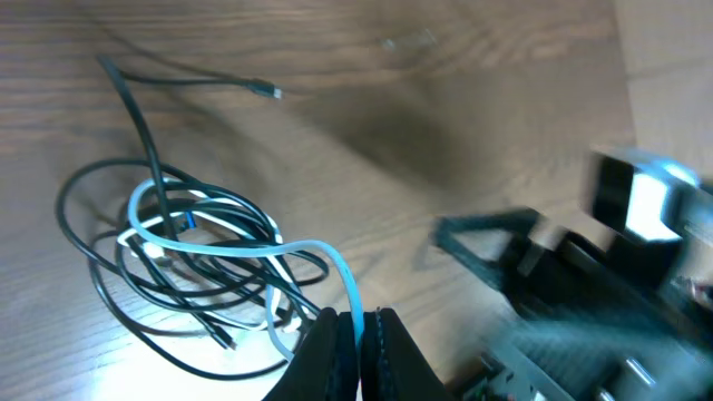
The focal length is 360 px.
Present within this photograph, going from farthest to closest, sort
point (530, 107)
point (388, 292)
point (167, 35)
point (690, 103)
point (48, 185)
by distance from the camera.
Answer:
point (690, 103) > point (530, 107) > point (388, 292) > point (167, 35) > point (48, 185)

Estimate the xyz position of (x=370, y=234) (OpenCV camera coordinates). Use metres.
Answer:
(0.012, 0.037, 0.404)

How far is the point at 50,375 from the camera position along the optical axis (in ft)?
0.87

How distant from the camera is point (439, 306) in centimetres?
45.4

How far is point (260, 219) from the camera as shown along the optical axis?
12.18 inches

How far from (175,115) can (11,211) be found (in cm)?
13.2

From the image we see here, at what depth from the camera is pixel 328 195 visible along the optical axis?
37.9cm

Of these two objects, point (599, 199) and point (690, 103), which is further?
point (690, 103)

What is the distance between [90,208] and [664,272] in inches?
15.10

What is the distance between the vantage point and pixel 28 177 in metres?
0.26

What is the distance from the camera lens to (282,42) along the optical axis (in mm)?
357

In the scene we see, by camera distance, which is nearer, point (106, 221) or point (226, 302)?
point (106, 221)

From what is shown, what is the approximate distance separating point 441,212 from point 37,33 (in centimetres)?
41.5

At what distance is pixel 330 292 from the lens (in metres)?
0.38

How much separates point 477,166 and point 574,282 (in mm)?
292

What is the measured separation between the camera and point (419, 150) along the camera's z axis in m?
0.44

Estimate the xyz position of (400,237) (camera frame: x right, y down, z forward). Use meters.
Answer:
(0.048, 0.043, 0.424)
